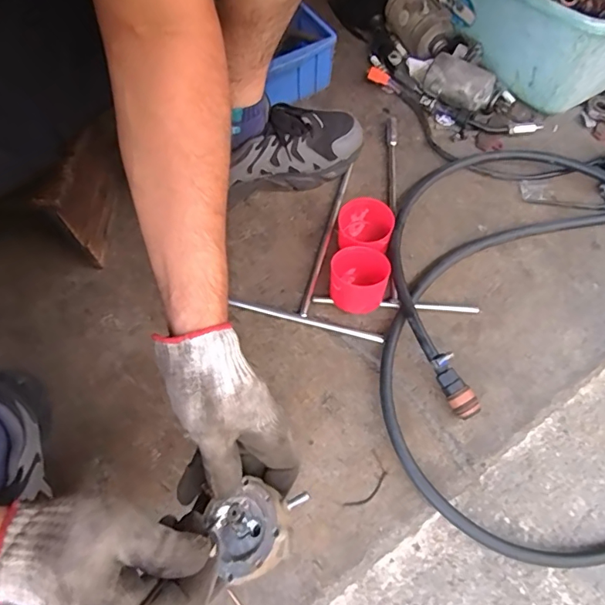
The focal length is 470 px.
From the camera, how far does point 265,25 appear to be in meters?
0.422

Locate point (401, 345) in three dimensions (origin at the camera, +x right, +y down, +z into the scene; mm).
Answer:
(117, 50, 552)

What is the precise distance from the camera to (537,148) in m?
0.690

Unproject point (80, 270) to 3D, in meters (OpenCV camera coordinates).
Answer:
(-0.279, -0.040, 0.598)

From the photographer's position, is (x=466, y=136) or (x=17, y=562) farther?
(x=466, y=136)

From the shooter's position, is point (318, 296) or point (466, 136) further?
point (466, 136)

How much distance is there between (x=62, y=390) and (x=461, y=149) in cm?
62.4

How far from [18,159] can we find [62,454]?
0.969 ft

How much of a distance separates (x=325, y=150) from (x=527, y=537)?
0.507 meters

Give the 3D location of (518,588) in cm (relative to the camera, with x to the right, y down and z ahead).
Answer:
(21.2, 28.1, 46.0)

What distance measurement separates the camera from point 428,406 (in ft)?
1.699

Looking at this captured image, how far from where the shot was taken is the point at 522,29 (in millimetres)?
646

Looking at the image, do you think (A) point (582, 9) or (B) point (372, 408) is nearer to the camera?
(B) point (372, 408)

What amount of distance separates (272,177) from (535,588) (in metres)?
0.548

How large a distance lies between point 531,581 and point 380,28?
0.813 meters

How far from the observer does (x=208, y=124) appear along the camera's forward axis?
1.123ft

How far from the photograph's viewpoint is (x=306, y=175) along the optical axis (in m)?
0.640

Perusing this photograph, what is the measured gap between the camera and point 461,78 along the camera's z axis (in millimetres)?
691

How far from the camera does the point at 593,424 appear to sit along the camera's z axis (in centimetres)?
52.3

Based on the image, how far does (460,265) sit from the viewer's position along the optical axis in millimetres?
601

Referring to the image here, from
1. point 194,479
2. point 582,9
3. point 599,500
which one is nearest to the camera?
point 194,479

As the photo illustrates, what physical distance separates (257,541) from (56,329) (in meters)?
0.372

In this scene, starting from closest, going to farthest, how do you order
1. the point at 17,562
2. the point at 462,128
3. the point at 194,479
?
the point at 17,562
the point at 194,479
the point at 462,128
